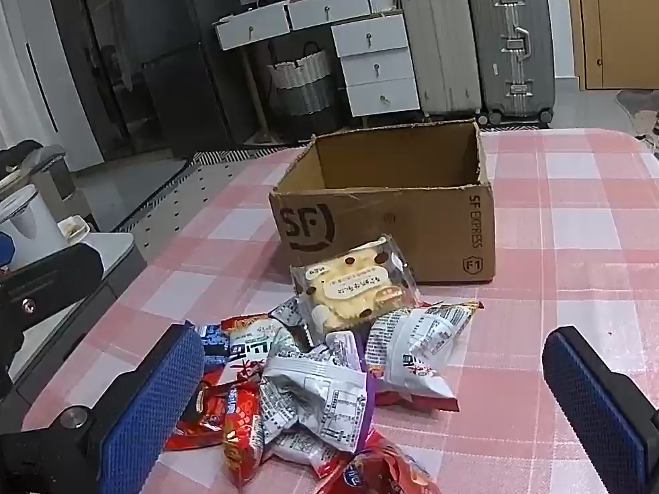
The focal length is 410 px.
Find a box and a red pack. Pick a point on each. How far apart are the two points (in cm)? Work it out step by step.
Box: pixel (388, 195), depth ≈ 38.9 cm
Red pack: pixel (381, 490), depth ≈ 20.1 cm
Gap across the image ≈ 17.9 cm
Depth gap = 38.9 − 20.1 = 18.8 cm
Distance = √(gap across the image² + depth gap²) = √(17.9² + 18.8²) = 26.0 cm
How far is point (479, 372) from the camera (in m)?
0.34
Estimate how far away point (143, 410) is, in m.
0.07
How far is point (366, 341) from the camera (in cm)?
33.6
